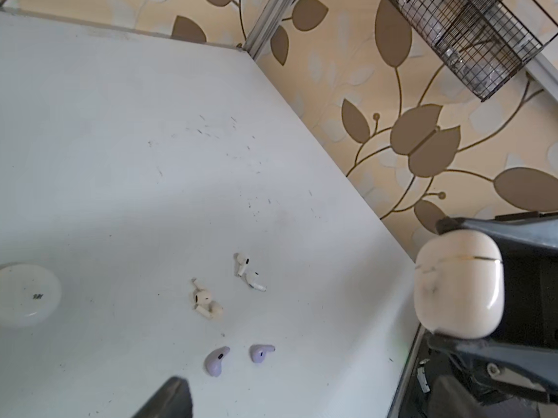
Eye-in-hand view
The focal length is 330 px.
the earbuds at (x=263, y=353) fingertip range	29.1 cm
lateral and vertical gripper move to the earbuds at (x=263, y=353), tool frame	5.5 cm to the left, 21.0 cm down
